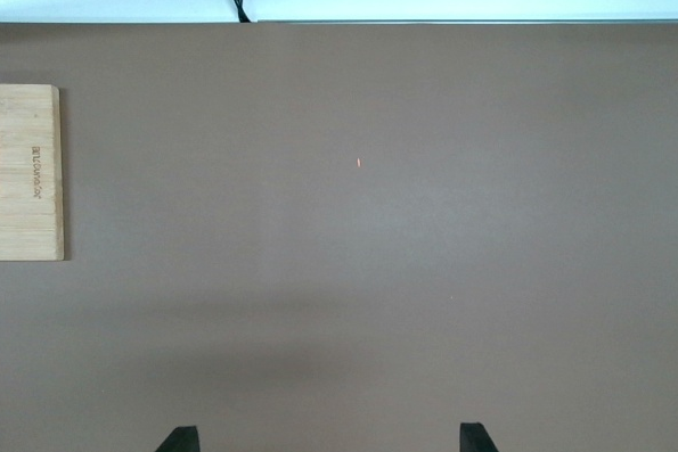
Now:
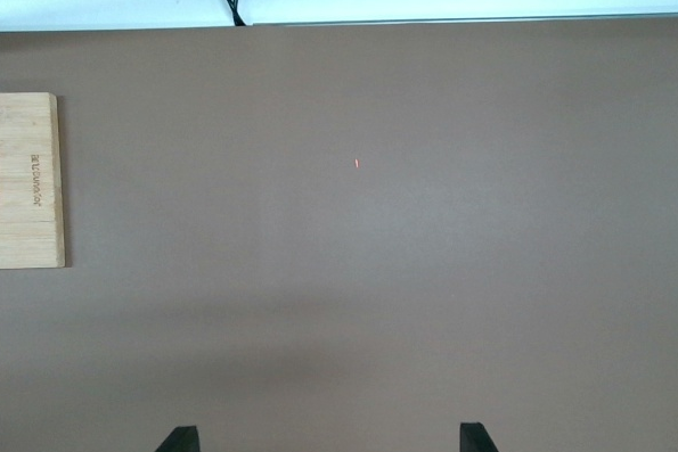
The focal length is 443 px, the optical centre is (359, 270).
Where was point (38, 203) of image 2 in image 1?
[38, 195]
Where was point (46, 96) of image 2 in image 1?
[48, 88]
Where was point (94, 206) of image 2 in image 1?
[94, 200]
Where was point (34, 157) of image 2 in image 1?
[35, 149]
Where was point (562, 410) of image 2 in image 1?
[558, 414]
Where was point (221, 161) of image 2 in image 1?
[223, 157]
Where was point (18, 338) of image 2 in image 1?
[15, 331]
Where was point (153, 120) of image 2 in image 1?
[155, 114]
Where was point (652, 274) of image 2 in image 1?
[651, 280]
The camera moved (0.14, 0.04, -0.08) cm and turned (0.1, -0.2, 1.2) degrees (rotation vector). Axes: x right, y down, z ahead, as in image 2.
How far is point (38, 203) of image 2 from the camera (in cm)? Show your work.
Same point in image 1: (38, 195)
Lens distortion: small
Without the rotation = (38, 195) rotated by (-0.1, 0.2, -1.2) degrees = (39, 203)
Disparity in x = 39 - 38 = 1 px, too small to triangulate
Estimated depth ~ 59.9 cm
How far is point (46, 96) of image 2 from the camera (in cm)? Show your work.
Same point in image 1: (48, 88)
Lens distortion: small
Without the rotation = (48, 88) rotated by (-0.1, 0.2, -1.2) degrees = (47, 96)
Disparity in x = 47 - 46 = 1 px, too small to triangulate
Estimated depth ~ 59.4 cm
